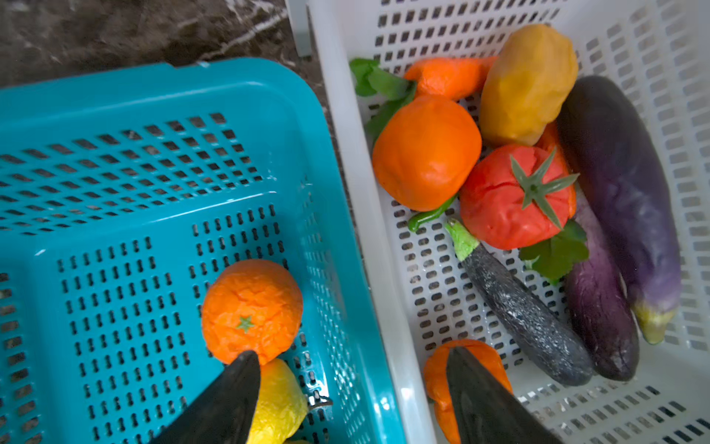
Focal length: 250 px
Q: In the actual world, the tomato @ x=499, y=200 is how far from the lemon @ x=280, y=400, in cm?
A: Around 20.2 cm, point to point.
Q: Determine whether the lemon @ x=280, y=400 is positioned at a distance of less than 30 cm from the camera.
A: yes
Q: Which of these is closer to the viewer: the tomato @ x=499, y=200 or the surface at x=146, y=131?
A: It looks like the surface at x=146, y=131 is nearer.
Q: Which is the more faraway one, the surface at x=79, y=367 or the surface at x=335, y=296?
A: The surface at x=79, y=367 lies farther out.
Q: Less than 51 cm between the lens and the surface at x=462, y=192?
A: yes
